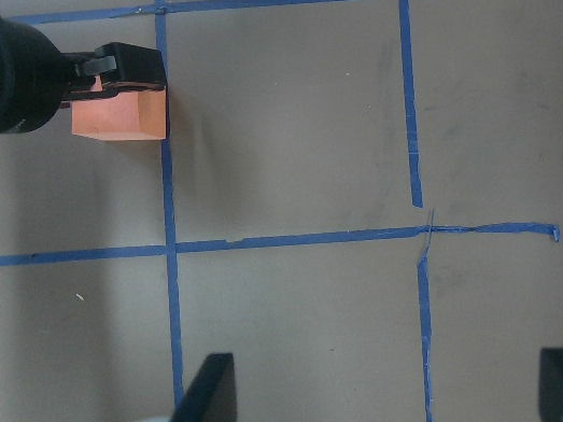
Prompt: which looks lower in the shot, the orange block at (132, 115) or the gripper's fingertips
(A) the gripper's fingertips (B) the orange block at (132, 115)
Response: (A) the gripper's fingertips

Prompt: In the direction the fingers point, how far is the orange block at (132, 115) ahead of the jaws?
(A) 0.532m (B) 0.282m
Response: (B) 0.282m

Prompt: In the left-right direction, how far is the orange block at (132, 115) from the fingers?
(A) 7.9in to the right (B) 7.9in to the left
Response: (B) 7.9in to the left

